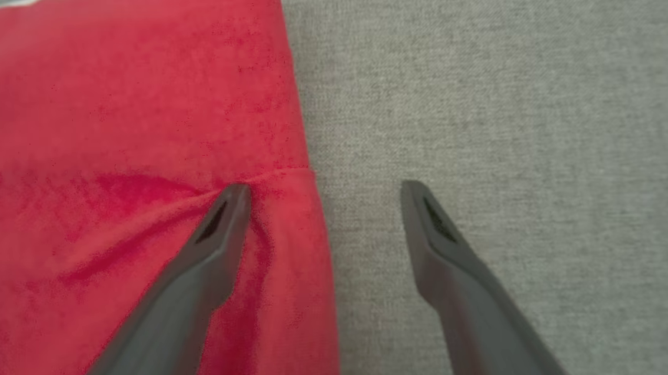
**What's the depth to the surface at [38, 14] (centimeters)?**
9.9 centimetres

**What's the depth to the surface at [378, 110] (centimeters)?**
12.6 centimetres

**What's the depth to the surface at [464, 325] (centimeters)?**
7.0 centimetres

**What's the depth to the surface at [302, 4] (centimeters)?**
14.0 centimetres

**What's the depth to the surface at [464, 176] (centimeters)?**
11.9 centimetres

**What's the depth to the surface at [206, 196] (centimeters)?**
10.5 centimetres

**How far is the surface at [402, 231] from where the picture was taken (centimeters)?**
11.6 centimetres

